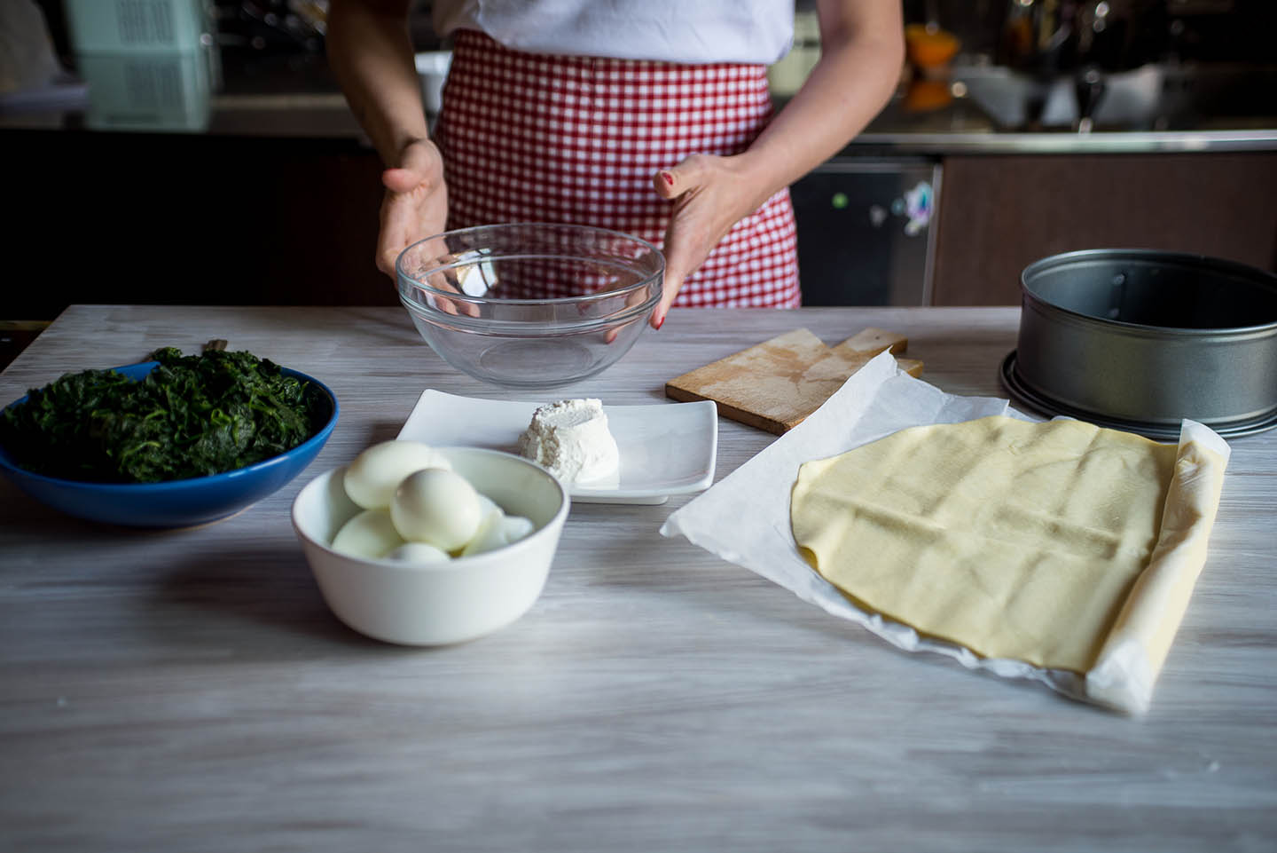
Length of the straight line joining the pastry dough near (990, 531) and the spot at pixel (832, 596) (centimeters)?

12.2

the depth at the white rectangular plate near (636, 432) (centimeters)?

102.6

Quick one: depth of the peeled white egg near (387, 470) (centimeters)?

81.5

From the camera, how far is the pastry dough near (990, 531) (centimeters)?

90.0

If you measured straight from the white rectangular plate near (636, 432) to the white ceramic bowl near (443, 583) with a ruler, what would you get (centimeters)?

28.8

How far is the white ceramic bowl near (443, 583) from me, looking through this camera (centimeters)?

76.8

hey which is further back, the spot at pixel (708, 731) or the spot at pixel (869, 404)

spot at pixel (869, 404)

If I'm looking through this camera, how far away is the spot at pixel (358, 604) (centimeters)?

78.8

